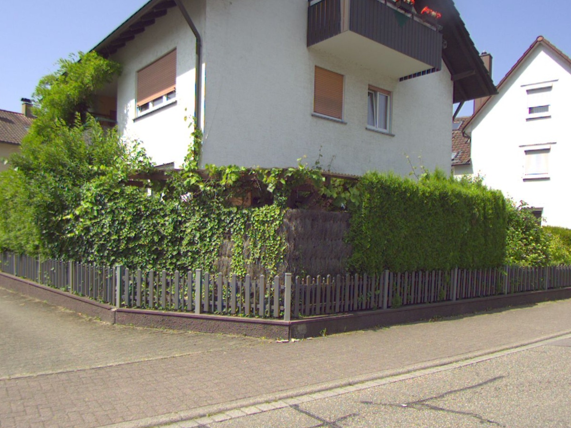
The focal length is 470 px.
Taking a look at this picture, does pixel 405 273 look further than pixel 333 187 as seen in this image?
Yes

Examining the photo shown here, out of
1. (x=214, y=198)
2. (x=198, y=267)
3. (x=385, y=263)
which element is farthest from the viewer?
(x=385, y=263)

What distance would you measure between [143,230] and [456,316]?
608 centimetres

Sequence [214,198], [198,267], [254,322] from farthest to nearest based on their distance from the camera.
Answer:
[214,198]
[198,267]
[254,322]

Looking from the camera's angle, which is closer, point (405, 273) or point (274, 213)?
point (274, 213)

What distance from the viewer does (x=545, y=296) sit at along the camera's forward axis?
41.4ft

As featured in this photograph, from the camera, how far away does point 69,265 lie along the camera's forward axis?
9065 mm

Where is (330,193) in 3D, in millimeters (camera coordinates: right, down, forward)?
(727, -318, 7702)

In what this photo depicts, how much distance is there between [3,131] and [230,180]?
1039 inches

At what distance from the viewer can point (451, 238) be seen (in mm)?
9787

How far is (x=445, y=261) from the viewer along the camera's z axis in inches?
376

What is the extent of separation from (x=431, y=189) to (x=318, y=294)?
324 centimetres

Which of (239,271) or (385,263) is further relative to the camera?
(385,263)

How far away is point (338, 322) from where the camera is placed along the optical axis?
7.46 m

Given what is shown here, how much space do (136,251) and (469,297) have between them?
6.96m

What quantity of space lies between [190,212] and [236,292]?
1.75 metres

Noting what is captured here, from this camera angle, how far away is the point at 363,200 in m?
7.94

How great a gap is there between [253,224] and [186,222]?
1329mm

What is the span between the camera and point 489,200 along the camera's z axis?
10635 mm

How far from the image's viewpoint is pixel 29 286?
426 inches

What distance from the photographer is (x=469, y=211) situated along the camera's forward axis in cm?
1016

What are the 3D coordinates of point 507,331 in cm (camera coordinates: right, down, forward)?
(373, 192, 805)

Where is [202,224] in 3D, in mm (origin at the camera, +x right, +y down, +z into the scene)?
(-1405, 168, 7821)
